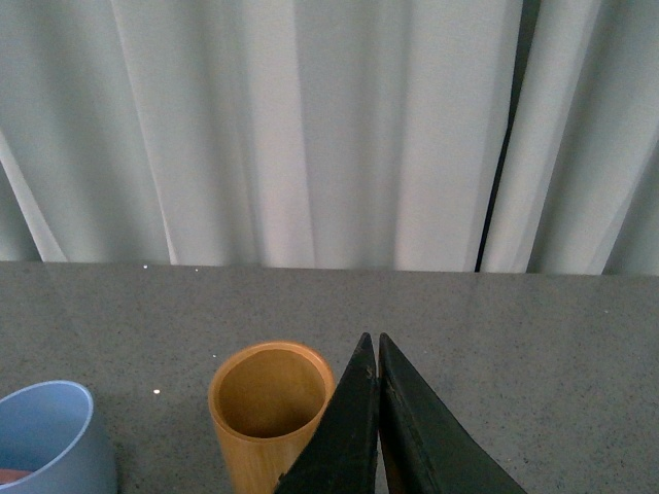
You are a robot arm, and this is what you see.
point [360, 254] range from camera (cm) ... 60.0
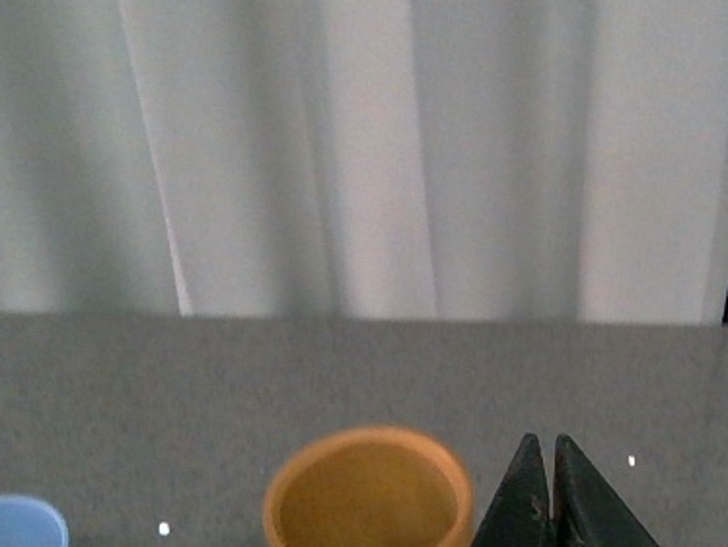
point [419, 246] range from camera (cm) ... 60.0
